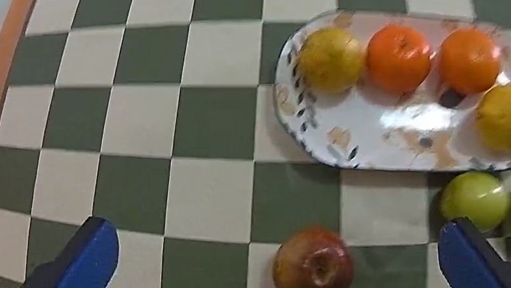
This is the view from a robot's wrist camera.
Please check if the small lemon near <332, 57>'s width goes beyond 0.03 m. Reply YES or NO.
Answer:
YES.
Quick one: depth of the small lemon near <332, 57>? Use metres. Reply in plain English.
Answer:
As far as I can tell, the small lemon near <332, 57> is 0.33 m from the camera.
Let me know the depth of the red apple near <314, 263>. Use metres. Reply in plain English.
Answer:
Looking through the camera, the red apple near <314, 263> is about 0.27 m away.
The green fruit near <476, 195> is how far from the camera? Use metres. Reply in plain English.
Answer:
The range from the camera to the green fruit near <476, 195> is 0.29 m.
